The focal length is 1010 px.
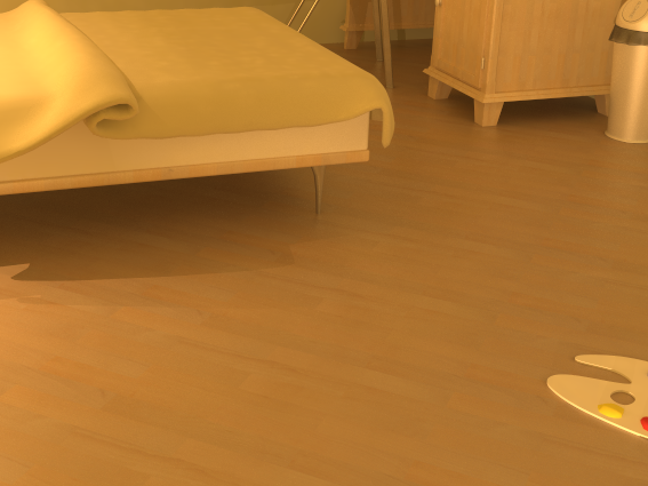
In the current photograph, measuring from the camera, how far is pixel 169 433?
192cm

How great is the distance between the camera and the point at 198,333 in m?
2.28

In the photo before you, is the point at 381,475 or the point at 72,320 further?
the point at 72,320

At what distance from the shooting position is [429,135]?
12.2 feet

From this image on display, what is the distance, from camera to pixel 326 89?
272cm

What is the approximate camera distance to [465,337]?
232 centimetres

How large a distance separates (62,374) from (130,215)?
2.85 ft

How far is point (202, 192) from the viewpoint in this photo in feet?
10.1

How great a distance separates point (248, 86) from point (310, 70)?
9.0 inches

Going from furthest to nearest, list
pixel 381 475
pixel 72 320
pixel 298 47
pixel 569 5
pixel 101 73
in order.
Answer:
pixel 569 5
pixel 298 47
pixel 101 73
pixel 72 320
pixel 381 475

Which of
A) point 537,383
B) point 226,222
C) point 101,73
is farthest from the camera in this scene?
point 226,222

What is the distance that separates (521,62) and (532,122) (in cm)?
25

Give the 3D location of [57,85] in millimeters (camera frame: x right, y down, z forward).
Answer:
(-672, -397, 2519)

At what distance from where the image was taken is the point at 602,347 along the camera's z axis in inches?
91.1

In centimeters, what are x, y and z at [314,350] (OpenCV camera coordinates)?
(-2, 23, 224)

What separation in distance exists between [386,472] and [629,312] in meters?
0.92

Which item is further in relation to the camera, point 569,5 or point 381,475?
point 569,5

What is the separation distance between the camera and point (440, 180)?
10.8ft

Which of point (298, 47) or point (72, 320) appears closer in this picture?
point (72, 320)

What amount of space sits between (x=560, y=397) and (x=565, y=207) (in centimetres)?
111

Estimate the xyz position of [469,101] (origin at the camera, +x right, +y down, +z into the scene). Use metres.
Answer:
(0.60, -0.59, 4.18)

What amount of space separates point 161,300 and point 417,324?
607mm

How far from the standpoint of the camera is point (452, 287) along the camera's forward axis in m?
2.56
